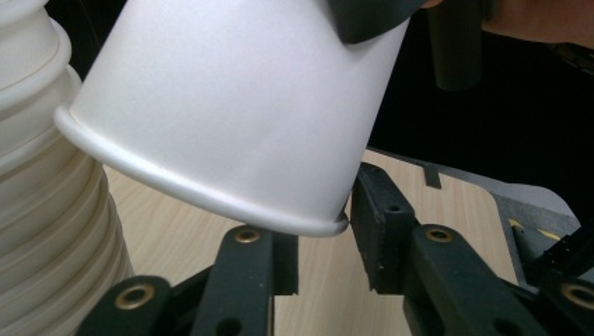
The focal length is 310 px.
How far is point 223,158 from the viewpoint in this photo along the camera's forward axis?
0.072 meters

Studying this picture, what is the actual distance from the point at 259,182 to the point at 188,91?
32 millimetres

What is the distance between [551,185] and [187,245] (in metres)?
1.567

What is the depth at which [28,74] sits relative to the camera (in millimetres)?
75

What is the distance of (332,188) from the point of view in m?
0.100

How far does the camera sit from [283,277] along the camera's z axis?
8.0 centimetres

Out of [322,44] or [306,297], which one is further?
[306,297]

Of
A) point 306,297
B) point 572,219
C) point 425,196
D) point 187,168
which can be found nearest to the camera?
point 187,168

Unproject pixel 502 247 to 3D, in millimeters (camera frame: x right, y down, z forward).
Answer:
(234, 90, 345)

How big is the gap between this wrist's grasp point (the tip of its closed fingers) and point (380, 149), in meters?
1.418

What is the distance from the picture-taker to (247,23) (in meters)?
0.078

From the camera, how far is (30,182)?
81 mm

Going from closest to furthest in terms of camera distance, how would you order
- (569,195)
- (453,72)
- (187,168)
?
(187,168) < (453,72) < (569,195)

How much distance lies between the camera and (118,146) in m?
0.077

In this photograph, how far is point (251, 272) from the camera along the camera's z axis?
6.1 centimetres

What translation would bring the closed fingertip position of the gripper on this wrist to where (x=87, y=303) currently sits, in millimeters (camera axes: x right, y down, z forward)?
(-93, 46, 6)

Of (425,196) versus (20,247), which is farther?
(425,196)

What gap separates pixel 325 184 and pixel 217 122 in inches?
1.52

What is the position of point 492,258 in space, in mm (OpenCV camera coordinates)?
(213, 98, 330)

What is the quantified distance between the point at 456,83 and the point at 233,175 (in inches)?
6.57

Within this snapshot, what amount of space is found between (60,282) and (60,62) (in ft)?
0.239

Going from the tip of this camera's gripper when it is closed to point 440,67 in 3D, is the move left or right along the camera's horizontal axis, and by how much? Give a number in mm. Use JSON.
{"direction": "right", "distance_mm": 77}

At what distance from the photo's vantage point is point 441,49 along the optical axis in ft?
0.573

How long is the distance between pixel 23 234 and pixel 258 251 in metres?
0.069

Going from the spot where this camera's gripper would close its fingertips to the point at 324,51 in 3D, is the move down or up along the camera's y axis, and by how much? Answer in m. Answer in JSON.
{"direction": "up", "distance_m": 0.040}

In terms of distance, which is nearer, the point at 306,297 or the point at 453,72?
the point at 453,72

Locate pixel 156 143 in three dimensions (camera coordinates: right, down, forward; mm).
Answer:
(-38, -7, 81)
